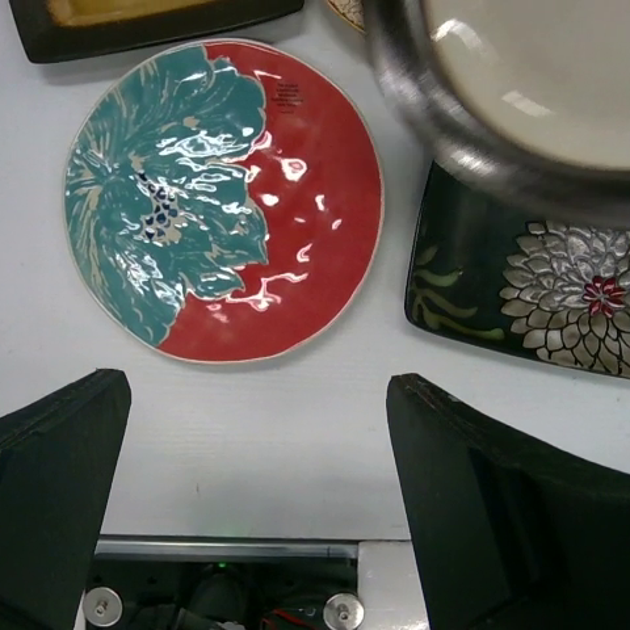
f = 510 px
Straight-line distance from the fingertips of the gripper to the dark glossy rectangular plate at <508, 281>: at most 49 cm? Yes.
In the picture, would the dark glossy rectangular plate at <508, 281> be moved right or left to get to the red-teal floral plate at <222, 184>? Left.
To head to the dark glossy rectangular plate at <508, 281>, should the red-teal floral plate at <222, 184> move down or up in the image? Down.
